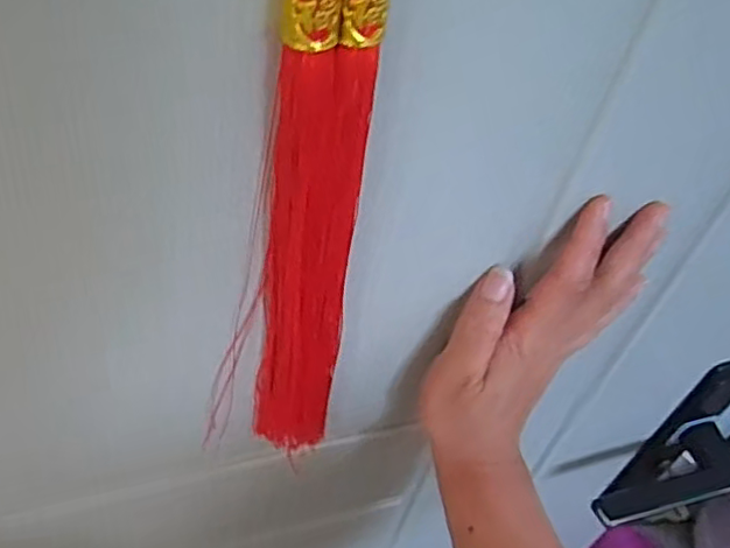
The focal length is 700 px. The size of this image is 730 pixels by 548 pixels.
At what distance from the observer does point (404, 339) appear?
1.231 feet

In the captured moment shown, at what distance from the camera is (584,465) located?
0.841m

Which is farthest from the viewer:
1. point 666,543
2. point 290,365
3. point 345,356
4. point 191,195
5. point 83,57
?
point 666,543

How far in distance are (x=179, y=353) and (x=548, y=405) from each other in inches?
22.69

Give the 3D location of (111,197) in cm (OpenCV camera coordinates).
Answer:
(-8.8, -2.6, 23.4)

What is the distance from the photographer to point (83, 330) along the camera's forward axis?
0.279 metres

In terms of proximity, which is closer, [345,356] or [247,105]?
[247,105]

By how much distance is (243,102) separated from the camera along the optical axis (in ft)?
0.752

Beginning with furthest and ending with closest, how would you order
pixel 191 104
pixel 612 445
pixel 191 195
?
pixel 612 445
pixel 191 195
pixel 191 104

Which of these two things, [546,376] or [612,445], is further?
[612,445]

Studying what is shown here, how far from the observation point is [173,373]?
0.329 meters

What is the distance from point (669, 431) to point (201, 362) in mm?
459

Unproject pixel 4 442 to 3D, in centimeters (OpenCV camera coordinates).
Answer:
(-17.2, 8.0, 32.0)

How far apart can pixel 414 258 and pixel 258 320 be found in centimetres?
7.8

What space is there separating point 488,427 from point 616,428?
478 mm

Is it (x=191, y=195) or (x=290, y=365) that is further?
(x=290, y=365)

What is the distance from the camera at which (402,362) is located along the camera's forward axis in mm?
386

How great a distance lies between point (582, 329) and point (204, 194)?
219 mm

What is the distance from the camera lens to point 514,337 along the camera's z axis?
1.190 feet

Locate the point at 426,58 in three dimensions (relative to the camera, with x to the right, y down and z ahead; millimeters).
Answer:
(21, -76, 250)

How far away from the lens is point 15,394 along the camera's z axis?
0.298 meters

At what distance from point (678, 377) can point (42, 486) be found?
0.635m

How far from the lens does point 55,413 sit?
31.8cm
